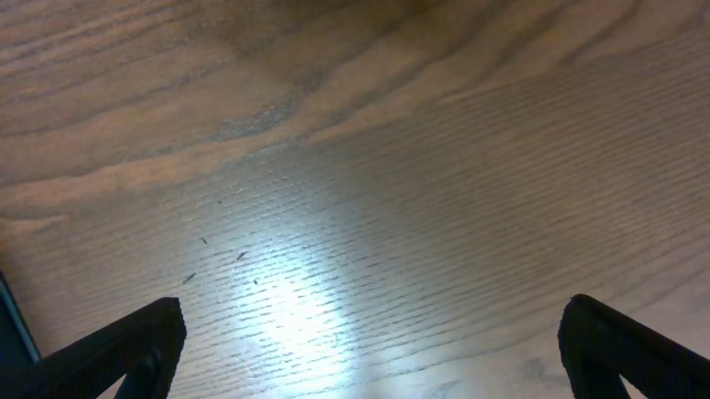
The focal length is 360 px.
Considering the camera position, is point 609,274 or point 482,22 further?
point 609,274

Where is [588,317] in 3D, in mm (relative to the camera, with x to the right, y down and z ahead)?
(52, 26, 78)

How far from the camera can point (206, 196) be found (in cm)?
20.0

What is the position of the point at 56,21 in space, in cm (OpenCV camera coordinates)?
(-14.4, -8.6, 17.4)

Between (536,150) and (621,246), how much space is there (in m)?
0.09

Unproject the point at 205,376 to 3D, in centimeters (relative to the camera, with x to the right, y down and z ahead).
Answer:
(-9.4, 11.6, 23.1)

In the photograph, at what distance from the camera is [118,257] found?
20.7cm

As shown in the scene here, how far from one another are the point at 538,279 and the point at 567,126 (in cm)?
9.5

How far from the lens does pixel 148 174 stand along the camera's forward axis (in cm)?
19.5

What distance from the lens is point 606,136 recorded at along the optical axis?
202mm

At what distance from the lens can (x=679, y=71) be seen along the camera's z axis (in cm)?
19.5

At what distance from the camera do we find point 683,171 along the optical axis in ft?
0.69

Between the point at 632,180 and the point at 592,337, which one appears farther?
the point at 632,180

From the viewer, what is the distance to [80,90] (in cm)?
18.2

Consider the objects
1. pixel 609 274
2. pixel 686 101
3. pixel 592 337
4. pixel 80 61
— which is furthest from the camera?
pixel 609 274

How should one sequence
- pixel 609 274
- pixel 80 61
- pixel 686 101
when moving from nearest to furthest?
pixel 80 61, pixel 686 101, pixel 609 274

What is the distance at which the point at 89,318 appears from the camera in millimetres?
216

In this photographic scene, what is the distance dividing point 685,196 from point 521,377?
0.15 metres

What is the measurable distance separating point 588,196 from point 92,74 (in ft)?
0.92

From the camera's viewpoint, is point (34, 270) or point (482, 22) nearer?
point (482, 22)

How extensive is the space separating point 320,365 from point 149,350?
174 mm

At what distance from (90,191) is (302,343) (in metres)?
0.15

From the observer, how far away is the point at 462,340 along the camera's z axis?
0.23m
